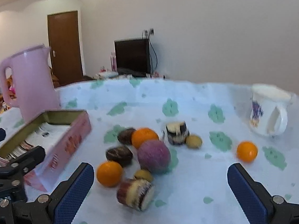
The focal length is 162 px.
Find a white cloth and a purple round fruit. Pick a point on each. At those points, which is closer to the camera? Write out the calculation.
White cloth: pixel (184, 213), depth ≈ 17.3 cm
Purple round fruit: pixel (153, 156), depth ≈ 21.5 cm
Depths: 17.3 < 21.5
Closer: white cloth
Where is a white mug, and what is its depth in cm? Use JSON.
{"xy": [267, 110], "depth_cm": 28.1}
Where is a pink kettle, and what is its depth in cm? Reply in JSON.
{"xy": [32, 84], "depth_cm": 34.6}
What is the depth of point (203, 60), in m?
1.40
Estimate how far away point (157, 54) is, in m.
1.82
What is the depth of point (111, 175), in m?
0.20
